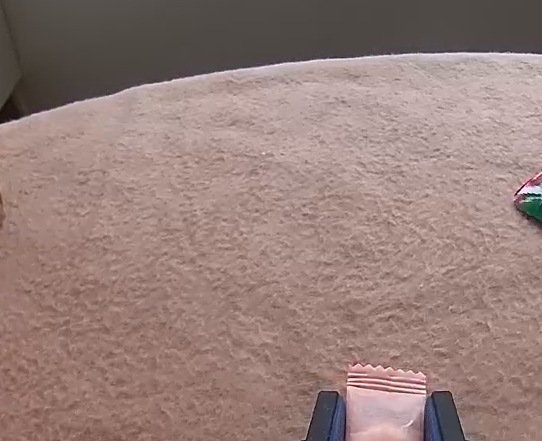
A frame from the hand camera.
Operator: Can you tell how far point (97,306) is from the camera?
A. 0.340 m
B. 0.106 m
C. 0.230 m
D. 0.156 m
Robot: D.
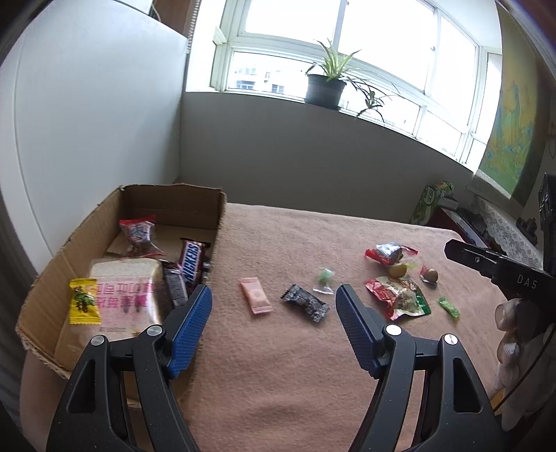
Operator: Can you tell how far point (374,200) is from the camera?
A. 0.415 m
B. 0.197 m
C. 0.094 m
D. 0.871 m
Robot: D.
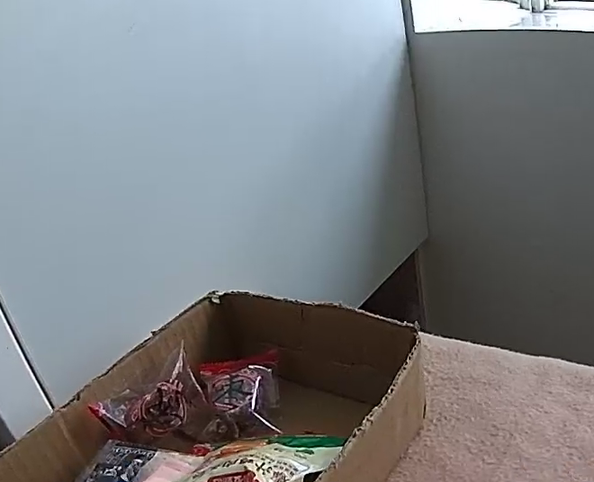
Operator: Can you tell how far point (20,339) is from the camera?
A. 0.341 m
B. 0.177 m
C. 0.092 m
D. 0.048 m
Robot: A.
